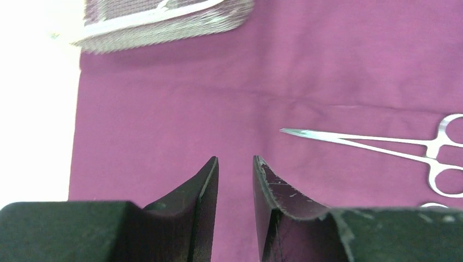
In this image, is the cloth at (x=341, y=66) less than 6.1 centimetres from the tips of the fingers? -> no
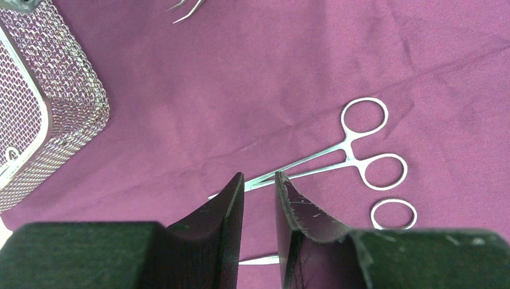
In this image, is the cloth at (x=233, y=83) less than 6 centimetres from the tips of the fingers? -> no
